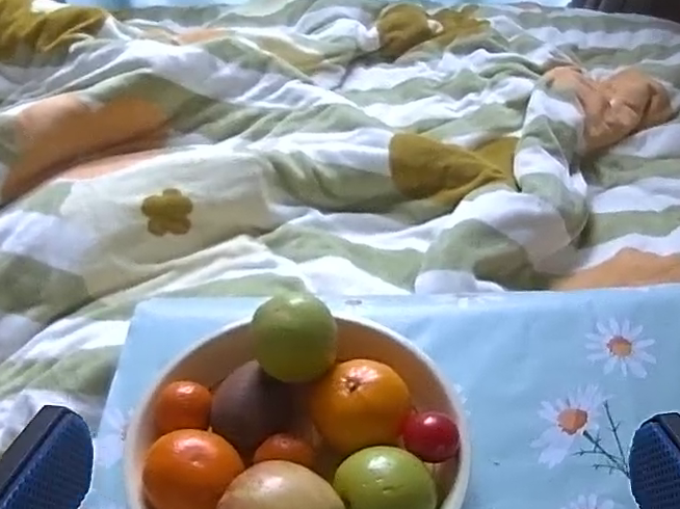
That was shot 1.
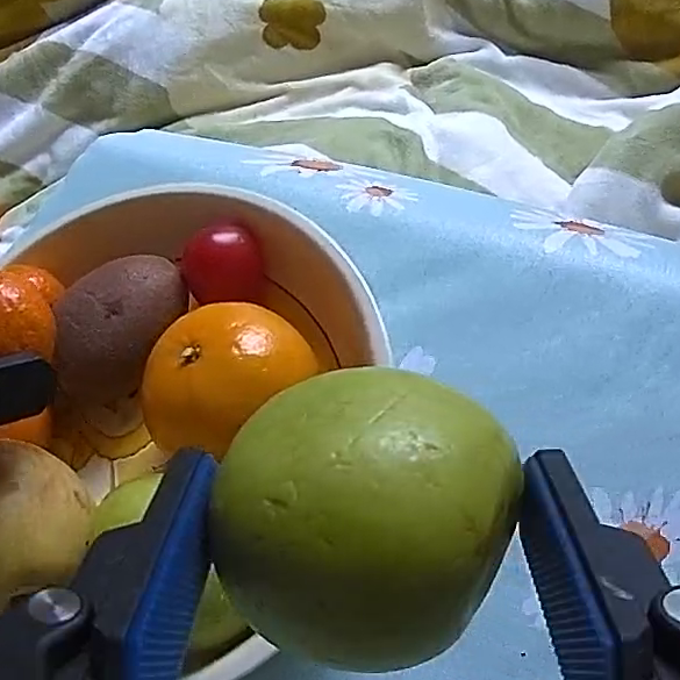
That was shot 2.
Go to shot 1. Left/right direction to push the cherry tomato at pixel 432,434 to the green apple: left.
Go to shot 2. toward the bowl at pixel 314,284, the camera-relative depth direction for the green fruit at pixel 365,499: farther
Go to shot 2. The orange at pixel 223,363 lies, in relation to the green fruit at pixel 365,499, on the left side of it in the image.
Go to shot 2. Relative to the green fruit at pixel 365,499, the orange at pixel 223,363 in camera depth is farther.
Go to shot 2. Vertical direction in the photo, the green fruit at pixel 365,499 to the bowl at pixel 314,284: up.
